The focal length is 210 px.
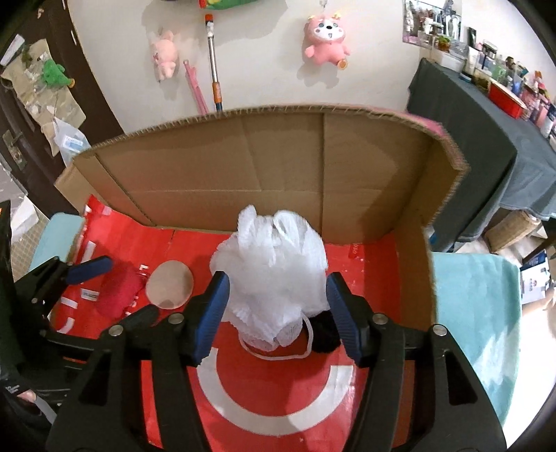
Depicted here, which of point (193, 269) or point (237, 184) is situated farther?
point (193, 269)

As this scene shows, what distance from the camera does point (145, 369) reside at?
15.2 centimetres

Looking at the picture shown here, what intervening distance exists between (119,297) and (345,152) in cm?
25.4

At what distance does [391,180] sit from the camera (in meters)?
0.128

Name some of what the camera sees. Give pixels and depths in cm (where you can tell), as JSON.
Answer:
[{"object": "open cardboard box", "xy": [243, 167], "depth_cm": 14.6}, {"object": "cluttered table", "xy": [487, 115]}, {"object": "white mesh bath pouf", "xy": [273, 271]}]

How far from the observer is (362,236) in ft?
0.627

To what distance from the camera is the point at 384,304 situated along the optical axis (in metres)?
0.157

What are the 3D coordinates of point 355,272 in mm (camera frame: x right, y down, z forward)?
(74, 48, 188)

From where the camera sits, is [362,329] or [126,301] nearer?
[362,329]

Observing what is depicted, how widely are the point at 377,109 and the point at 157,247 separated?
263mm

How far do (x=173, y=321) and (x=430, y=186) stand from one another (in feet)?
0.501

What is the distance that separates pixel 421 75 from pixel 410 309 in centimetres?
98.9

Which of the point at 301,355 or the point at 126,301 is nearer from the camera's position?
the point at 301,355

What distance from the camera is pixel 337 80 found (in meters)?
0.794

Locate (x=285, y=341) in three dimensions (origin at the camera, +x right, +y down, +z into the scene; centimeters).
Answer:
(0.6, 8.6, 13.8)

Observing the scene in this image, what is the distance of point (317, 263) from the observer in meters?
0.135

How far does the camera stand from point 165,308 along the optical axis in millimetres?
182

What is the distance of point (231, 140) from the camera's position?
12.7 centimetres
